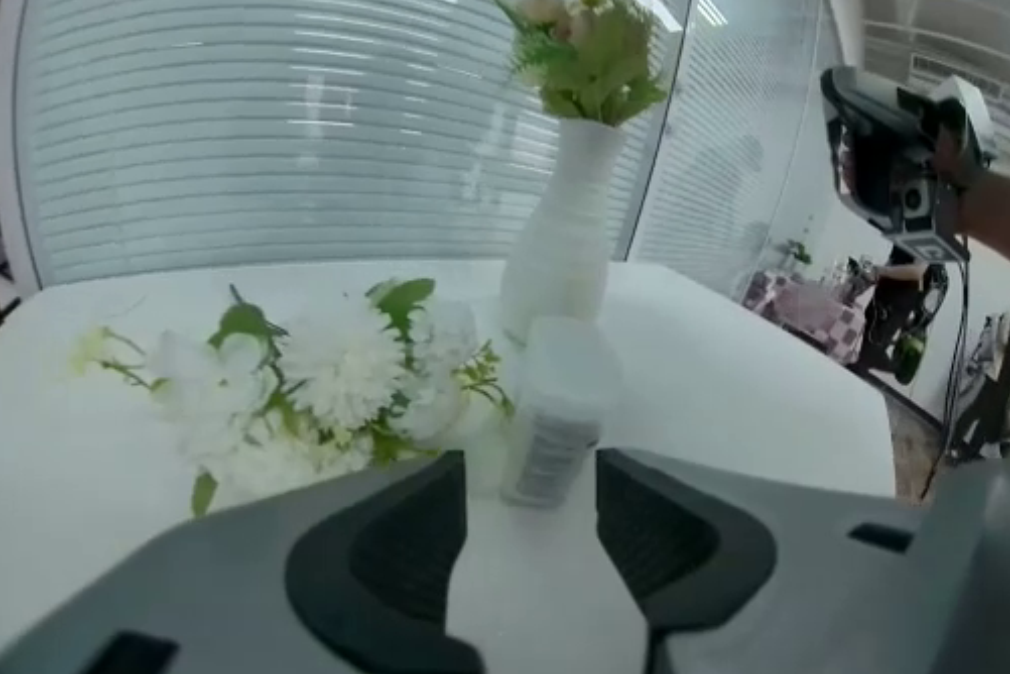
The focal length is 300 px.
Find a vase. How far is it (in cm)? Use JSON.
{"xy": [565, 231], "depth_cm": 24.6}
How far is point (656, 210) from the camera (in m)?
0.728
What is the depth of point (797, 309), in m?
1.429
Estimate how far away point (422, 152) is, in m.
0.393
